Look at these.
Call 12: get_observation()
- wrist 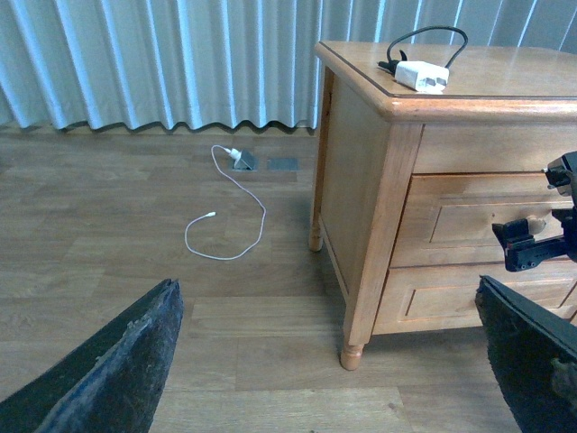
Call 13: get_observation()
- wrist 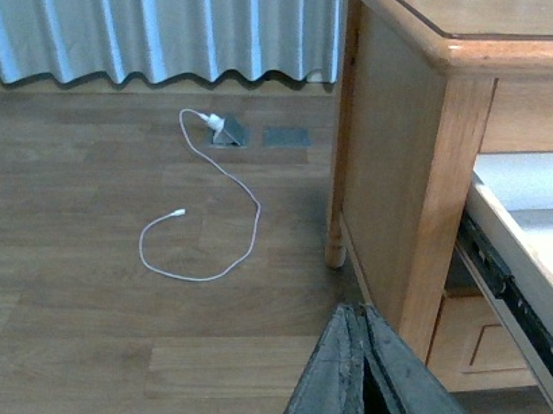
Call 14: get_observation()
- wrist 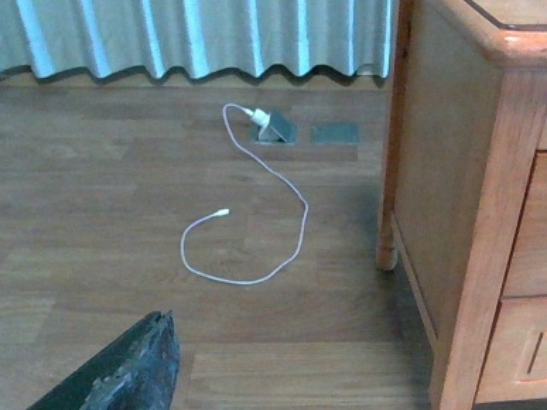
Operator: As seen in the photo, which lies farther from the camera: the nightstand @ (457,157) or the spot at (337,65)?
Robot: The spot at (337,65) sits farther back.
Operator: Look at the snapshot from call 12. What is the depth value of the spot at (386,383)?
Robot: Estimated at 0.657 m.
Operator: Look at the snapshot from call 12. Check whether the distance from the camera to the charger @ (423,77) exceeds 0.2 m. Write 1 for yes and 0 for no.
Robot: 1
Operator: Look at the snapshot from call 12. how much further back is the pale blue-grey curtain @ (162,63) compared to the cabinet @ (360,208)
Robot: 0.981 m behind.
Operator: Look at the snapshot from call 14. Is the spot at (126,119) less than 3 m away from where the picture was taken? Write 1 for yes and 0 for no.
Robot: 1
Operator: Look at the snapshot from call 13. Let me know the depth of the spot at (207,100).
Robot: Around 1.677 m.
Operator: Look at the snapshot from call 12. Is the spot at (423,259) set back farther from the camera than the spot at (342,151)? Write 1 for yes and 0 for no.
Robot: 0
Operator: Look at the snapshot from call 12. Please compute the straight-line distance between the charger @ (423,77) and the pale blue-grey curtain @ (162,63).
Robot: The distance is about 1.410 m.
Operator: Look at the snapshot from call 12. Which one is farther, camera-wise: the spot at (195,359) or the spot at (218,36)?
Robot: The spot at (218,36) is deeper.
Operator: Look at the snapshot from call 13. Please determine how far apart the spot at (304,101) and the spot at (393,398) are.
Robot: approx 1.636 m
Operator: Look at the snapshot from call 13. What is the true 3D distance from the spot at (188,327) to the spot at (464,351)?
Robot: It's about 0.452 m.
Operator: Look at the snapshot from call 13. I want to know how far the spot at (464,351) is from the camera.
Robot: Its depth is about 0.556 m.
